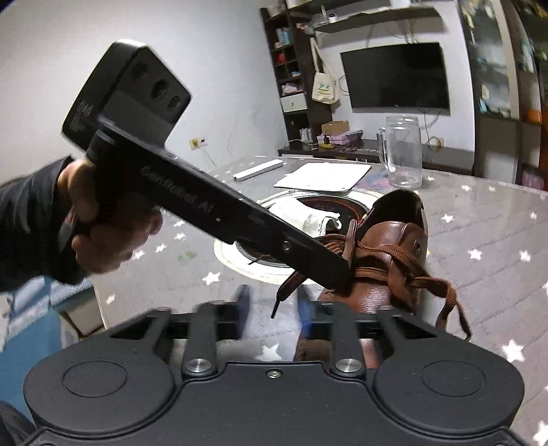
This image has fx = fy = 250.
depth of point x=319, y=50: 2216 millimeters
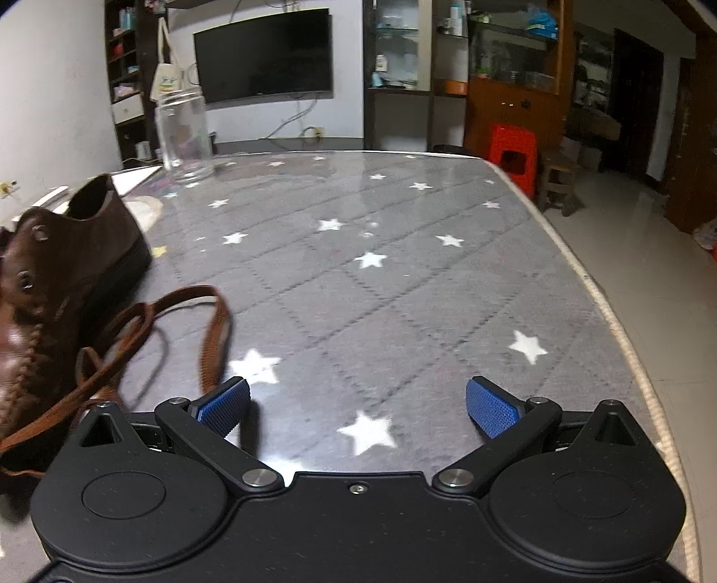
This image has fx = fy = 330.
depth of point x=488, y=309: 202 millimeters
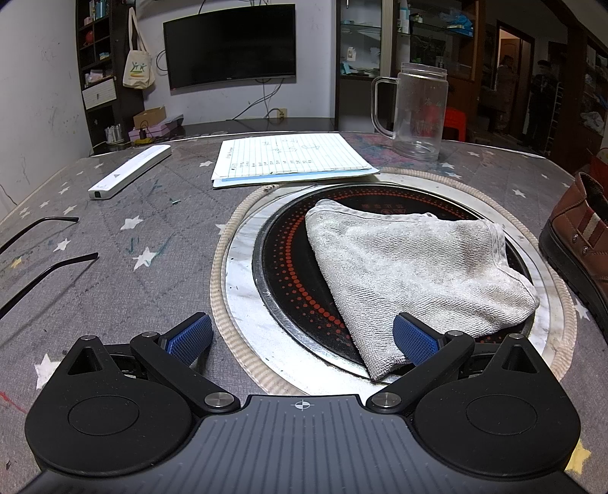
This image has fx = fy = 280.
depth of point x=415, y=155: 372 millimeters
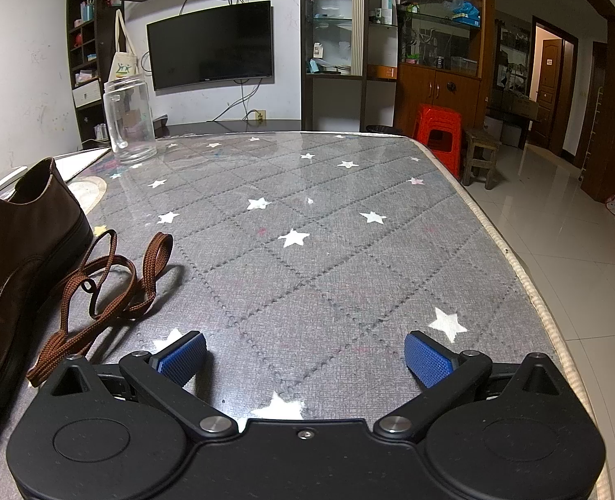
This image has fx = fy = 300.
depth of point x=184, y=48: 1836 millimeters
